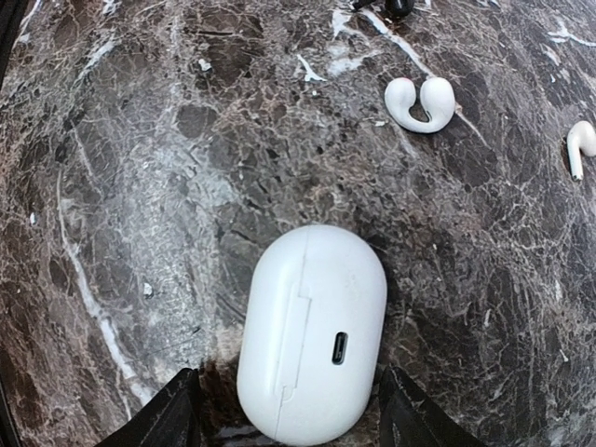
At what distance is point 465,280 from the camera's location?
10.3 cm

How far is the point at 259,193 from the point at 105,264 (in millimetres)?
65

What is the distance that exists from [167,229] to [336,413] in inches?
3.27

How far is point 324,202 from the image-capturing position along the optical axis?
0.110m

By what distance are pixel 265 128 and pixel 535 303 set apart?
129 millimetres

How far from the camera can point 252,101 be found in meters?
0.120

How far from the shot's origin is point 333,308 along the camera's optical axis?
0.263 ft

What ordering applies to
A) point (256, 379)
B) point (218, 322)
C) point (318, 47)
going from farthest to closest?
point (318, 47), point (218, 322), point (256, 379)

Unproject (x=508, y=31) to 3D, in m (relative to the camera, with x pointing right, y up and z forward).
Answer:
(0.124, 0.109, 0.128)

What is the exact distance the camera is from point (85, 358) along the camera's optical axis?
0.100 m

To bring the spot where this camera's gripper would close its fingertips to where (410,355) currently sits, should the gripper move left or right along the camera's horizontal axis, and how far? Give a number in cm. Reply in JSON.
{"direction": "right", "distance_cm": 4.1}

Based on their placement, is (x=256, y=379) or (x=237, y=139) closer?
(x=256, y=379)

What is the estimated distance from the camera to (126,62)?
0.128 meters

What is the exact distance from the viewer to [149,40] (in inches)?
5.12

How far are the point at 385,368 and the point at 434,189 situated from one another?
67mm

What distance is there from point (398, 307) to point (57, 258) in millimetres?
135

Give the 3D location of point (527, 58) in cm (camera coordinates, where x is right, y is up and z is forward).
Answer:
(13.0, 9.0, 12.4)

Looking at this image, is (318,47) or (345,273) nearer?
(345,273)

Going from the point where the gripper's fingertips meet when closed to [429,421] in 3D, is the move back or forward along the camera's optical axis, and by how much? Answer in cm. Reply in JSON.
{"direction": "back", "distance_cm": 3.3}

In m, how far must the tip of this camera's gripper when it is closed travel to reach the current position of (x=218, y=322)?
0.032

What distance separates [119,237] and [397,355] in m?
0.109

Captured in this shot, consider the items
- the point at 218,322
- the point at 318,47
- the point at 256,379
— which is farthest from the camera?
the point at 318,47

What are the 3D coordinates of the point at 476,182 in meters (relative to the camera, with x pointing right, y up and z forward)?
(0.074, 0.017, 0.110)

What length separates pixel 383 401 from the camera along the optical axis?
0.303 feet

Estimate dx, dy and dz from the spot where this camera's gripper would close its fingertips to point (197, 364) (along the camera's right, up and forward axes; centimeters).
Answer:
(-3.2, 0.4, 0.6)

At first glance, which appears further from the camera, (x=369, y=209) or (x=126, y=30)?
(x=126, y=30)

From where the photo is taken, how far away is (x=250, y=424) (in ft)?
0.312
